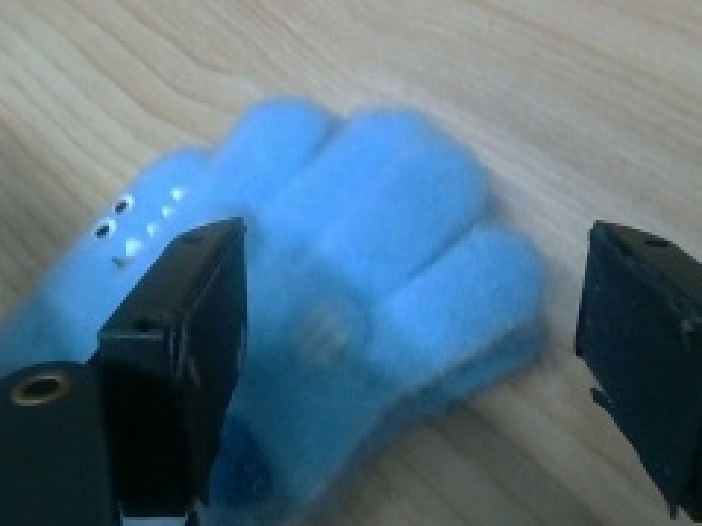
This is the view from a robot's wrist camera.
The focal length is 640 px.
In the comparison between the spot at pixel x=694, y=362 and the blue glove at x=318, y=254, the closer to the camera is the spot at pixel x=694, y=362.
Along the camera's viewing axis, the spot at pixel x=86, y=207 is 155 mm out.
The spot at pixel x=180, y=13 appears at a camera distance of 176 mm.
